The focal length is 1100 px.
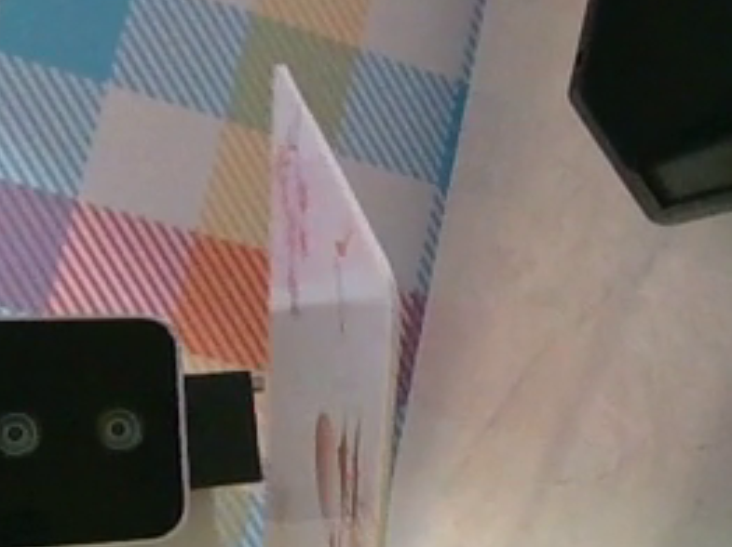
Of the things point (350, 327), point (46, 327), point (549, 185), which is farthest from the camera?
point (549, 185)

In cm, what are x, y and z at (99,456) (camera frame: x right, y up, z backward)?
(-4.9, -3.4, -20.1)

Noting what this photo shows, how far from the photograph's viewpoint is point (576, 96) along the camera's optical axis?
442 millimetres

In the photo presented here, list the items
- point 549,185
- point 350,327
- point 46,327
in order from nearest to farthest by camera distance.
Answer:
1. point 350,327
2. point 46,327
3. point 549,185

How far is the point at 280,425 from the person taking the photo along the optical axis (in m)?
0.117

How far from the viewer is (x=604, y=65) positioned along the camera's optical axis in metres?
0.440

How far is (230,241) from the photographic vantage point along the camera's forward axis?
808mm

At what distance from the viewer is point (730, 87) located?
0.454 meters

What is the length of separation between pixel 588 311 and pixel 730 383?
0.128 metres

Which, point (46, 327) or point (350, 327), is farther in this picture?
point (46, 327)

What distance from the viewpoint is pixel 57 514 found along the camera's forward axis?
196 millimetres

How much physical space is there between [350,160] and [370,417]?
759 mm

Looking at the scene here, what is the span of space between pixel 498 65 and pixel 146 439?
0.600 m

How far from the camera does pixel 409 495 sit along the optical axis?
715 mm

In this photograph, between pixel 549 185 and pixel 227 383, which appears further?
pixel 549 185

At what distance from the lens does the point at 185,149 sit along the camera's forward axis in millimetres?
806

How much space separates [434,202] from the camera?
86.4 cm

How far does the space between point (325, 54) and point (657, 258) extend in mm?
415

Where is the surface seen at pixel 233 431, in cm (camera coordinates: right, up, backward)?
(-2.5, -3.0, -20.9)

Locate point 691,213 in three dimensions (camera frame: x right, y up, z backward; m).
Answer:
(0.127, 0.023, -0.430)

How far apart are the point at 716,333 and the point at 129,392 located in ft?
0.998

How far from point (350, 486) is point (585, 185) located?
511 millimetres
